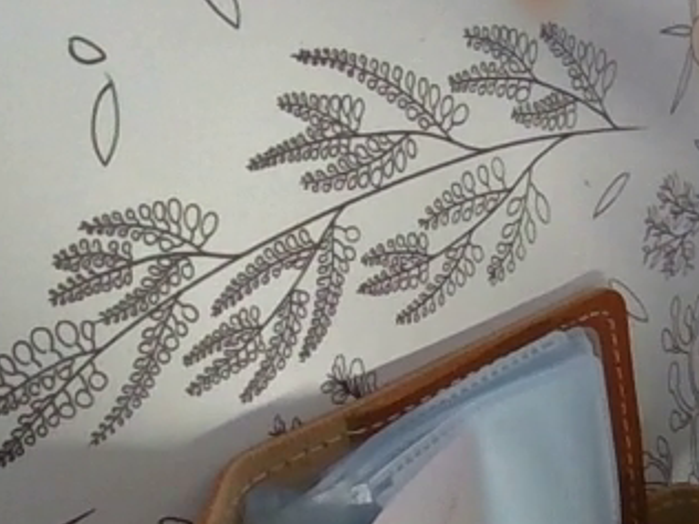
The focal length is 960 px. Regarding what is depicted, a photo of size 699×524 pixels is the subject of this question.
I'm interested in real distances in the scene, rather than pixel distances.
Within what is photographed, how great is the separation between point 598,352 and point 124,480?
0.08 meters

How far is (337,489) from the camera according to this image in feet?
0.36

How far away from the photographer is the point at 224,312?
4.18 inches

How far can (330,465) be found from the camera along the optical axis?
11.5 cm

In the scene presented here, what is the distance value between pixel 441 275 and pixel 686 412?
73 mm

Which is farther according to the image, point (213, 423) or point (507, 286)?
point (507, 286)

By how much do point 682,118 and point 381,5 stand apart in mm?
70

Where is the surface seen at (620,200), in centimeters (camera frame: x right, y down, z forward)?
(4.3, -1.0, 15.6)

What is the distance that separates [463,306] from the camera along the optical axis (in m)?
0.13

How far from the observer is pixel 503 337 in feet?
0.45

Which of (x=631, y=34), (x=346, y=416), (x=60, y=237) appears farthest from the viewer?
(x=631, y=34)

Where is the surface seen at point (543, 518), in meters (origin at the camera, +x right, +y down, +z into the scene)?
(0.028, 0.037, 0.137)

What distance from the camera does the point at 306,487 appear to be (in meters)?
0.11

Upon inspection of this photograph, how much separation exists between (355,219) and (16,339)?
0.04 metres

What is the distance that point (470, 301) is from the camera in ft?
0.44

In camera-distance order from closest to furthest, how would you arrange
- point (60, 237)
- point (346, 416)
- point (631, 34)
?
1. point (60, 237)
2. point (346, 416)
3. point (631, 34)

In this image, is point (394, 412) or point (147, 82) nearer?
point (147, 82)

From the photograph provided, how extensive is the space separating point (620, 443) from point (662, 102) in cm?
5.6

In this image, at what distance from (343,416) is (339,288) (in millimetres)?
16

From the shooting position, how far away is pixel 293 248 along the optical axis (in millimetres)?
112

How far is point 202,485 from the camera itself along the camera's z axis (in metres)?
0.10

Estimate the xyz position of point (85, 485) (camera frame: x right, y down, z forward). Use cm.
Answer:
(-2.7, 2.3, 9.6)

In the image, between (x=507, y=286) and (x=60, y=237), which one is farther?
(x=507, y=286)
